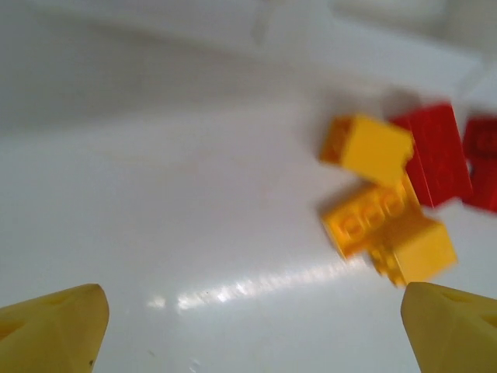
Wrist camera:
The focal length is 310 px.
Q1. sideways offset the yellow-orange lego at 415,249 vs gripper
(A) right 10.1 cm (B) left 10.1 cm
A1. A

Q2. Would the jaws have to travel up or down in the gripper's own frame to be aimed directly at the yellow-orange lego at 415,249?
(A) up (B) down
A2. B

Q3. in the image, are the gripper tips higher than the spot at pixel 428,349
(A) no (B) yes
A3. B

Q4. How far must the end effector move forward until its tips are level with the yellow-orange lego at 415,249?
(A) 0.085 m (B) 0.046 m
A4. A

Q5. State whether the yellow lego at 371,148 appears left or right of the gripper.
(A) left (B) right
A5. B

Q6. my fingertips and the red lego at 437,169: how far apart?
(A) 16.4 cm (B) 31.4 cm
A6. A

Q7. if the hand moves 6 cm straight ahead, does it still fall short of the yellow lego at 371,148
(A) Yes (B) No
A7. A

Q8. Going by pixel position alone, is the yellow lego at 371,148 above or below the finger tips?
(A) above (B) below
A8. A

